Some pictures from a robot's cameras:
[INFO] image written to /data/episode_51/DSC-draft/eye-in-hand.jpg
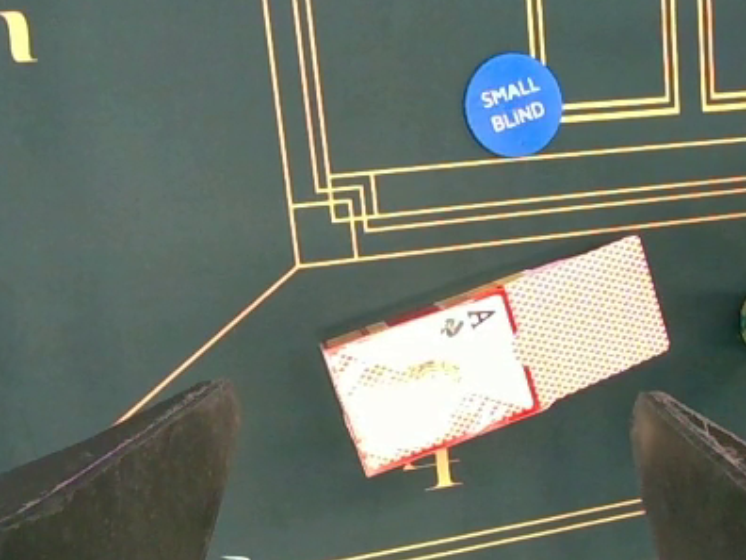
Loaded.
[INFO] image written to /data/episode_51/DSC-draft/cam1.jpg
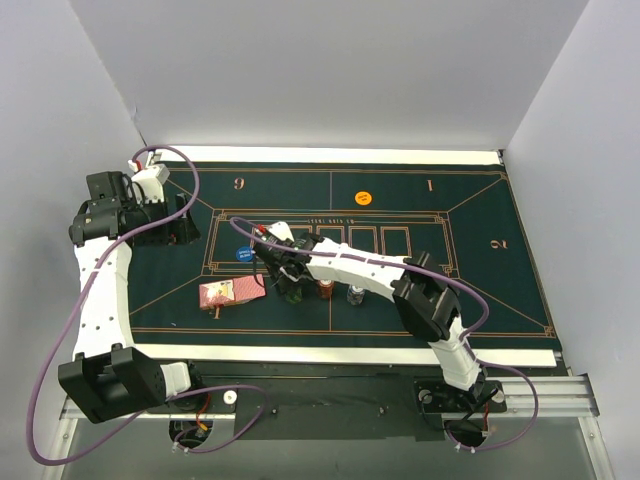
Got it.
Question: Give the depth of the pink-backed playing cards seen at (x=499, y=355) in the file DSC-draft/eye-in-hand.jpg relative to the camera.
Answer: About 35.4cm.

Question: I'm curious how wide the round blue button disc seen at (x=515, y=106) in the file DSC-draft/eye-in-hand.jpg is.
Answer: About 5.0cm.

